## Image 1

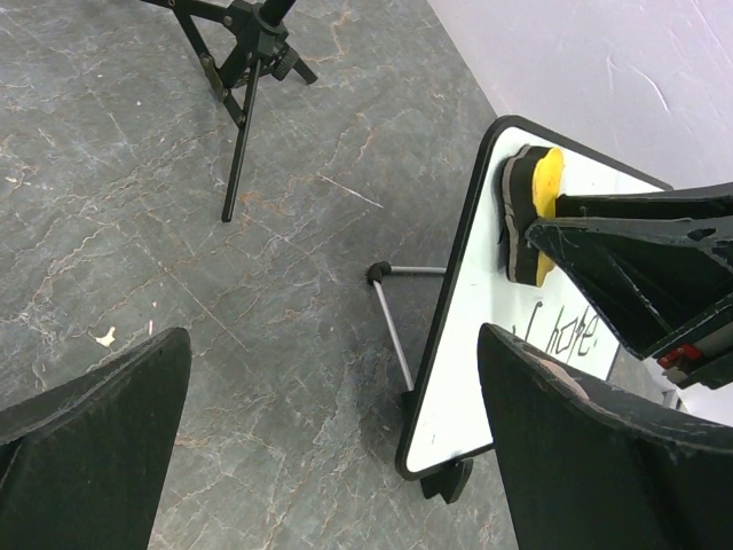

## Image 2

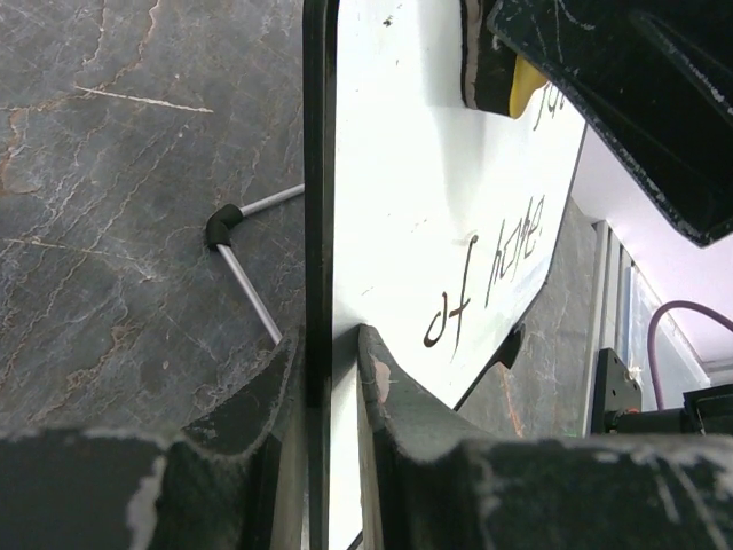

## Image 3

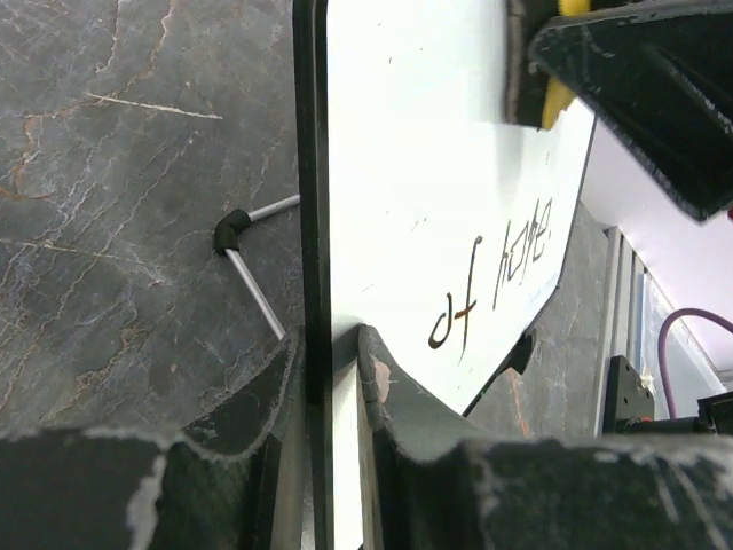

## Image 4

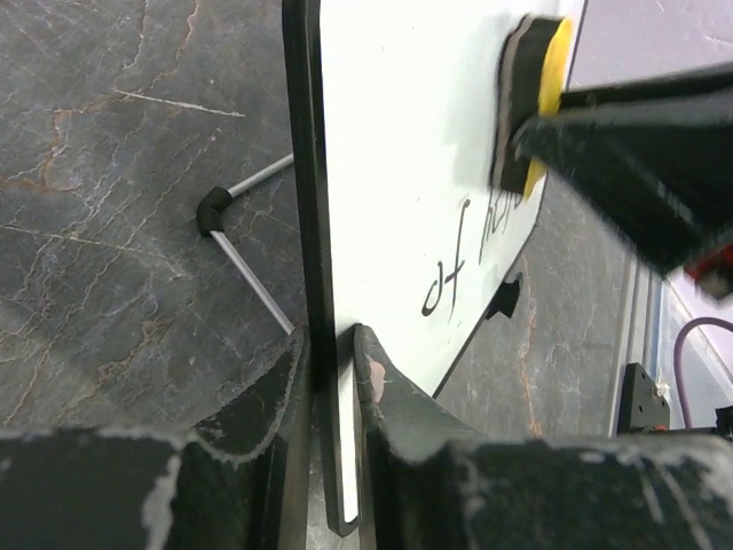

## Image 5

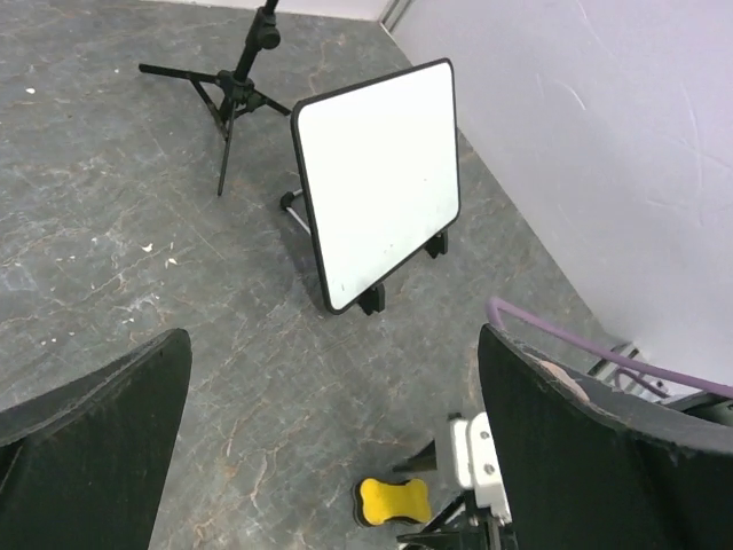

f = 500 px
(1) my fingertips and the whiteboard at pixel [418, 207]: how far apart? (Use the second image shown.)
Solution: 48 mm.
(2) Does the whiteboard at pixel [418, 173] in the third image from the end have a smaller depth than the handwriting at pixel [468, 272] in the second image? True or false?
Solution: True.
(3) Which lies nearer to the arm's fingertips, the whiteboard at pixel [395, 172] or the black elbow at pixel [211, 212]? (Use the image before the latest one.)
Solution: The whiteboard.
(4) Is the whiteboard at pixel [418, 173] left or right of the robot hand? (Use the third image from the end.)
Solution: Right.
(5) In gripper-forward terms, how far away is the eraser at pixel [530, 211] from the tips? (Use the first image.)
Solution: 100 mm.
